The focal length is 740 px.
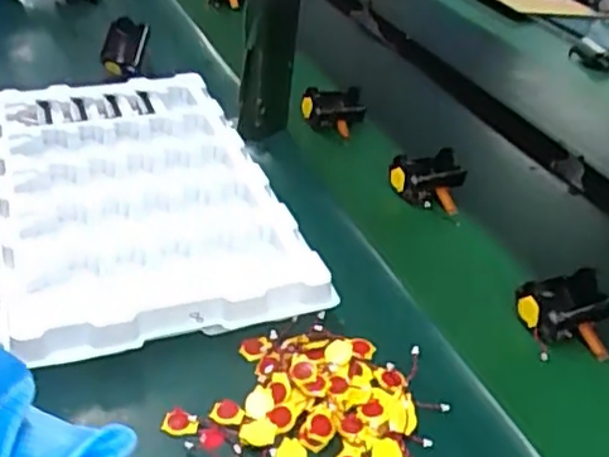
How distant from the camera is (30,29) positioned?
125.1 centimetres

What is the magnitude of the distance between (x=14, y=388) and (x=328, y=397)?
239mm

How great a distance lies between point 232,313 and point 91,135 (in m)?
0.338

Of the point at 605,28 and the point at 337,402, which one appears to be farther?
the point at 605,28

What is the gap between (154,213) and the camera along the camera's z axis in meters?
0.706

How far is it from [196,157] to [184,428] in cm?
35.0

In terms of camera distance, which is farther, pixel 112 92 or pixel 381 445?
pixel 112 92

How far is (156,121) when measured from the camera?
0.837m

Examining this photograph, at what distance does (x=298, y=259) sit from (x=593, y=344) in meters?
0.250

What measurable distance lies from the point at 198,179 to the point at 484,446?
391 millimetres

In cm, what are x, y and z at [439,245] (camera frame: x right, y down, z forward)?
(14.1, 1.8, 78.5)

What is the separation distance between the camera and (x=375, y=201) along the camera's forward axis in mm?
857

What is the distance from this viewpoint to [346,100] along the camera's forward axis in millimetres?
943

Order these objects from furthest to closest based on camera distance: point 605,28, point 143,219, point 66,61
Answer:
point 605,28 > point 66,61 > point 143,219

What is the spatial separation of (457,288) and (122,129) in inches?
16.01

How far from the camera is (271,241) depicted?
25.78 inches

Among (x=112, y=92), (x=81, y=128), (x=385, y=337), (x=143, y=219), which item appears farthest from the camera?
(x=112, y=92)

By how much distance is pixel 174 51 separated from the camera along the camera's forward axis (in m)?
1.198

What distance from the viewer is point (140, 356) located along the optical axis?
570 mm

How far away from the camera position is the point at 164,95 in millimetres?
902

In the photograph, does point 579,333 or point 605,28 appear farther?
point 605,28

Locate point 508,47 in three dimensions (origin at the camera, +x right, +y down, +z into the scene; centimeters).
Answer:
(36.6, -32.5, 135.5)

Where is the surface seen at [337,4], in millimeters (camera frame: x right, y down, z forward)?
(67, -457, 1523)
